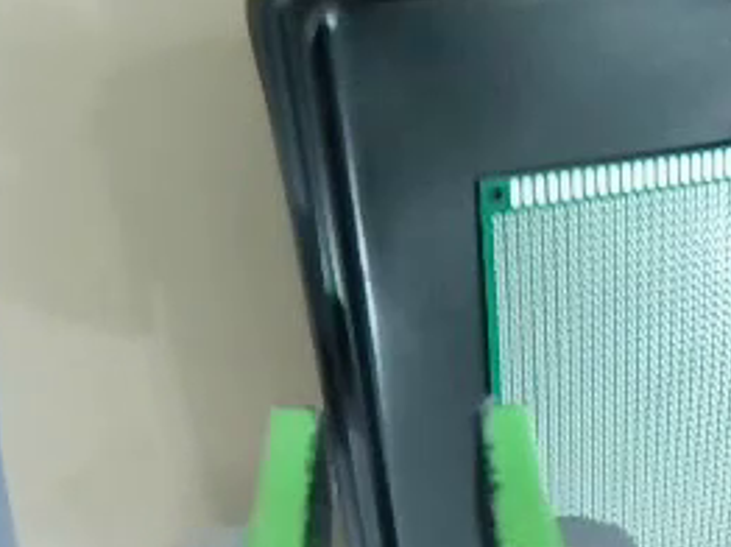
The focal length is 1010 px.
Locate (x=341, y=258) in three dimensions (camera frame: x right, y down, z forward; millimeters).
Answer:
(-4, -2, 160)

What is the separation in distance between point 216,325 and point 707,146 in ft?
0.342

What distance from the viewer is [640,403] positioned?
0.716 feet

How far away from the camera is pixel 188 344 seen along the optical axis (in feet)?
0.649

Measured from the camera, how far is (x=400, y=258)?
0.191 m

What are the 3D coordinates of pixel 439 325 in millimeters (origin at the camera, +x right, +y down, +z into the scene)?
(15, 10, 199)

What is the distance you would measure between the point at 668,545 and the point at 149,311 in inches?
5.40

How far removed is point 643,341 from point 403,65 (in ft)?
0.272

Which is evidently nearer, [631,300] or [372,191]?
[372,191]

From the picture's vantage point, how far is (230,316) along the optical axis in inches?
7.74

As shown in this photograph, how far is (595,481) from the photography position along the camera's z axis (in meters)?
0.223

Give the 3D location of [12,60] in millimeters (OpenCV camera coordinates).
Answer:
(-64, -37, 171)

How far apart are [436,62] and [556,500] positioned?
0.346 ft

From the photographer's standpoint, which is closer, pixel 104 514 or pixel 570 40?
pixel 570 40

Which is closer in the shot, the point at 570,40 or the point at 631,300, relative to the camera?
the point at 570,40

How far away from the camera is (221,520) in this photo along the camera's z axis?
0.709ft

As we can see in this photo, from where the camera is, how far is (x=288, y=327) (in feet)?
0.654

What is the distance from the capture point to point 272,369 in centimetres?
20.2

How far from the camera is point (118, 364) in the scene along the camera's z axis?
198 mm

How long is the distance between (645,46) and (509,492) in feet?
0.305

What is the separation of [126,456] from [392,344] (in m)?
0.061
